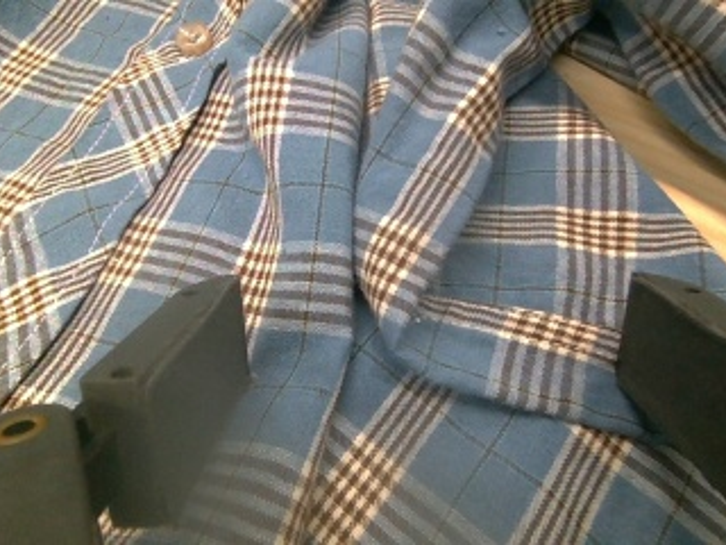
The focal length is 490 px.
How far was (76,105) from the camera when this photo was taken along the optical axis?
147mm

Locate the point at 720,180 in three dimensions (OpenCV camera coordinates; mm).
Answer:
(89, -23, 117)

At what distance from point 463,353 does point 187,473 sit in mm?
53

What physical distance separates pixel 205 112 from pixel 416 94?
6.1 centimetres

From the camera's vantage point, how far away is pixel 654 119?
12.6 centimetres

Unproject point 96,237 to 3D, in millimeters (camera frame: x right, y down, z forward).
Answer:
(-62, -8, 117)

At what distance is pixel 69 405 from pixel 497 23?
12.5 cm

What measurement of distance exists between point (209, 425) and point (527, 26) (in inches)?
4.39

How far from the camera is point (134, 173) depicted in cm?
12.8

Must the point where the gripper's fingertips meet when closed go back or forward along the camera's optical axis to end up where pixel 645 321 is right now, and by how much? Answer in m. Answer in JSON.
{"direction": "back", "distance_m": 0.035}

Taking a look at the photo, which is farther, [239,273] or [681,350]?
[239,273]

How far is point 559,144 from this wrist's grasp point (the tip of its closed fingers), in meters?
0.053

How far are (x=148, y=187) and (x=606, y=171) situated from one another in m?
0.112

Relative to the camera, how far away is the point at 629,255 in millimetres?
106

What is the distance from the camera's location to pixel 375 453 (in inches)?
3.63

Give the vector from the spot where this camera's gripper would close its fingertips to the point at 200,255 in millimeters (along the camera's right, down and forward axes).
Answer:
(-51, -10, 1)

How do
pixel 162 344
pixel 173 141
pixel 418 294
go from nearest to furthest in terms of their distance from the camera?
pixel 162 344 → pixel 418 294 → pixel 173 141

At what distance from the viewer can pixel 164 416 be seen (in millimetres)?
63

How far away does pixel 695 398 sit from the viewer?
6.7 centimetres

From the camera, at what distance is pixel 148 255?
11.4cm

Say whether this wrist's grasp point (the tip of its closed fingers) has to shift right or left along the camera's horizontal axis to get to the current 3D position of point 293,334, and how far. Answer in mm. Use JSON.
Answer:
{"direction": "left", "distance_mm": 29}

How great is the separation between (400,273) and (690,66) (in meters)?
0.088

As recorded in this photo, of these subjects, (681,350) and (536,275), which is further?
(536,275)

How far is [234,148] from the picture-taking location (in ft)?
0.421

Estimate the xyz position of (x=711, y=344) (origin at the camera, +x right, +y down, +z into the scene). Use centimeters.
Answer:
(4.8, 1.0, 6.4)

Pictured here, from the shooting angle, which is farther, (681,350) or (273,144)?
(273,144)

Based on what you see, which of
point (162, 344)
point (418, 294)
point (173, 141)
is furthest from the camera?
point (173, 141)
